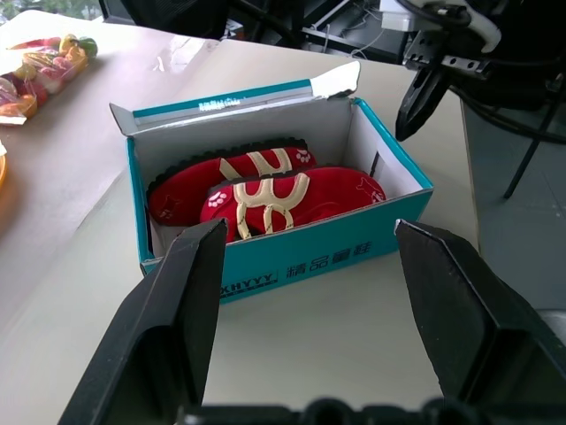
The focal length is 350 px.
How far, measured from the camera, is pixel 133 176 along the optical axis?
0.282 m

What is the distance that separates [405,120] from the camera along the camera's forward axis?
0.904 feet

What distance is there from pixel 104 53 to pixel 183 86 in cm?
17.4

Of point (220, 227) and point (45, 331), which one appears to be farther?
point (45, 331)

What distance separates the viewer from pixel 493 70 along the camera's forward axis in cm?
26.8

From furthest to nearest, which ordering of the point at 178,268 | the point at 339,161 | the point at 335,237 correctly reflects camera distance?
the point at 339,161, the point at 335,237, the point at 178,268

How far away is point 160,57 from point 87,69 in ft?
0.350

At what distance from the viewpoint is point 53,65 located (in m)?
0.468

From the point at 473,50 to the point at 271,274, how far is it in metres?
0.224

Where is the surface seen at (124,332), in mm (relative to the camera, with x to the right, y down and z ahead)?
(-28, 20, 60)

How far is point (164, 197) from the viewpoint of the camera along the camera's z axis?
0.295 metres

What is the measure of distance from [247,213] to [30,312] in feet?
0.657

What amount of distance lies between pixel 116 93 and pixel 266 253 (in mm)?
379

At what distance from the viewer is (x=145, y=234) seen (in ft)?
0.816

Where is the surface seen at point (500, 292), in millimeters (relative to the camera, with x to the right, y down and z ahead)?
(40, 14, 64)

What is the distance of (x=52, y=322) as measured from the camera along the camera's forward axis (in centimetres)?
27.8

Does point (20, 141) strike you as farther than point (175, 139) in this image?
Yes

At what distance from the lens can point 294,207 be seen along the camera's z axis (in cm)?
25.9

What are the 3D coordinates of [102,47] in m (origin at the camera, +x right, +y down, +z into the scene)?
(-0.293, -0.270, 0.559)

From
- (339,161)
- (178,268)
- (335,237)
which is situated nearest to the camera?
(178,268)

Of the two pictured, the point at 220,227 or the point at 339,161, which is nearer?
the point at 220,227

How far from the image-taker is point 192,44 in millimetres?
553

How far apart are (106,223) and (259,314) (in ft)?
0.589
